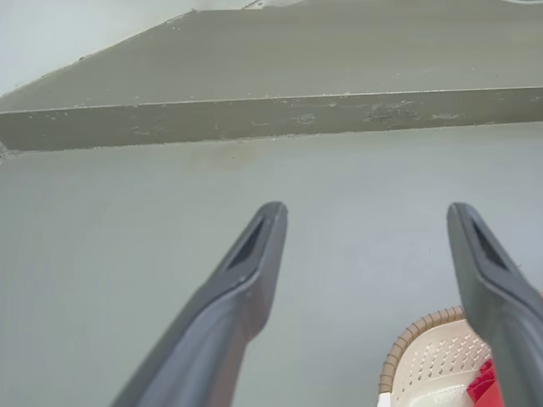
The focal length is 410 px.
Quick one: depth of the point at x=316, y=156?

61 centimeters.

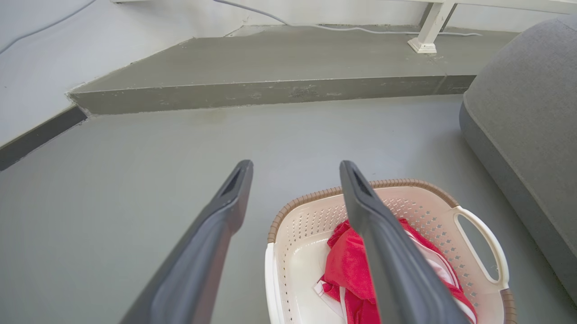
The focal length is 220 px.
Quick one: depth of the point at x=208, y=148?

53 centimeters.

